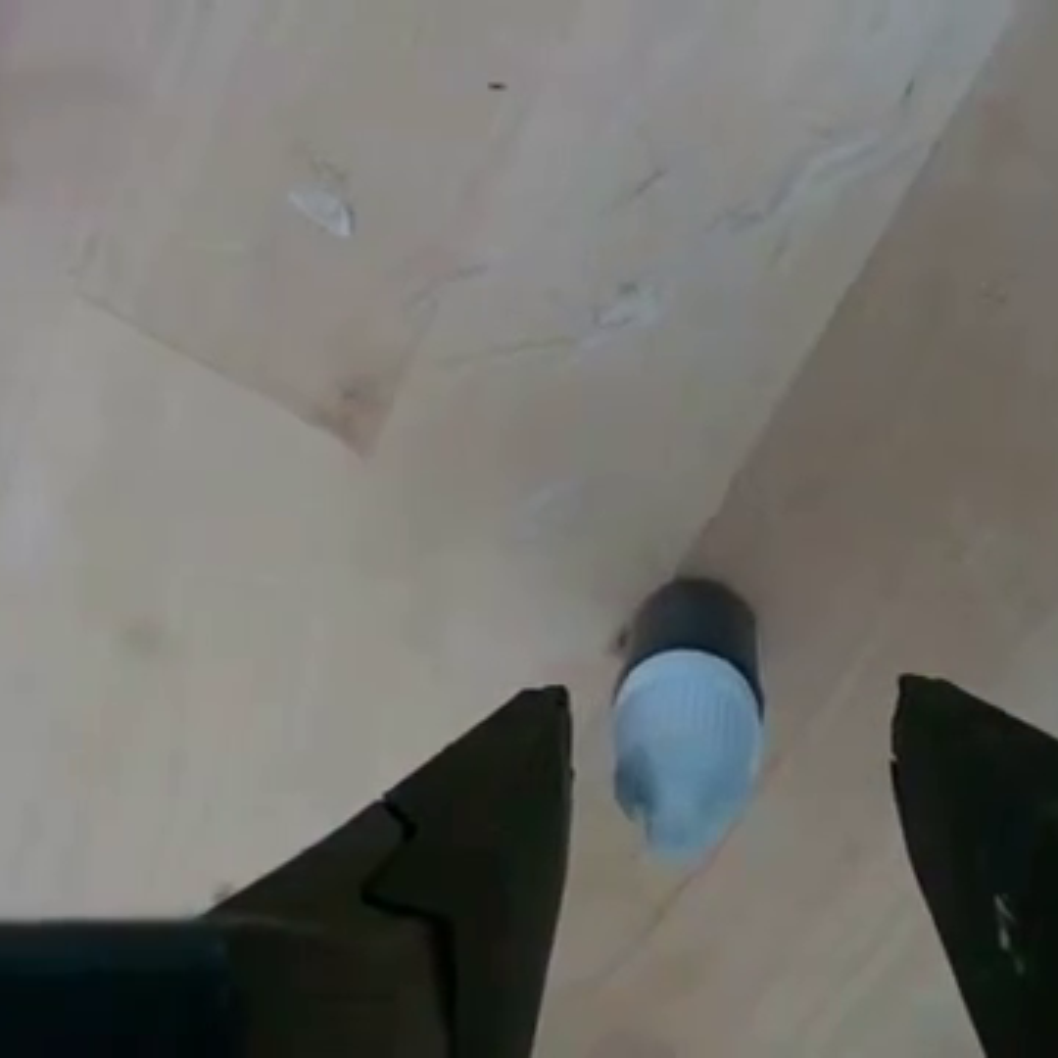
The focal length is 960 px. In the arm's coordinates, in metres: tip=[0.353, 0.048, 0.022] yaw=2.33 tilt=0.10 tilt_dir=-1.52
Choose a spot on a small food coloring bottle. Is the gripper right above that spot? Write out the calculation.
Small food coloring bottle: pixel (686, 721)
Where the gripper would land: (725, 704)
Error right in the image ≈ -0.004 m
Error up in the image ≈ 0.001 m
Image right, in the arm's axes = (cos(yaw), sin(yaw)) = (cos(2.33), sin(2.33)) = (-0.688, 0.725)
Image up, in the arm's axes = (-sin(yaw), cos(yaw)) = (-0.725, -0.688)
Move = error right * image right + error up * image up = -0.004 * (-0.688, 0.725) + 0.001 * (-0.725, -0.688) = (0.002, -0.004) m
Goal = tip + move = (0.353, 0.048) + (0.002, -0.004) = (0.355, 0.044) m
Distance to move = sqrt(0.002^2 + (-0.004)^2) = 0.004 m
Lined up (within 0.02 m)? 0.004 < 0.02, so yes
